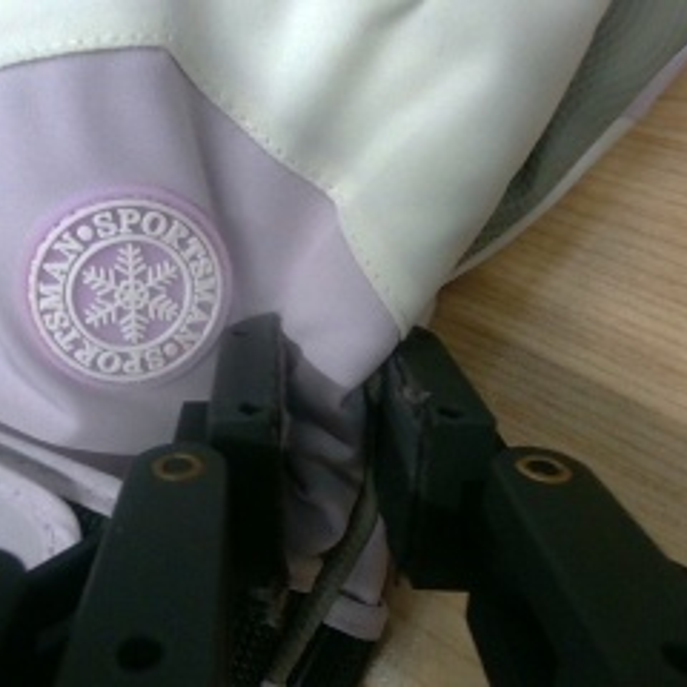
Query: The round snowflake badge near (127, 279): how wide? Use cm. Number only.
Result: 2.7
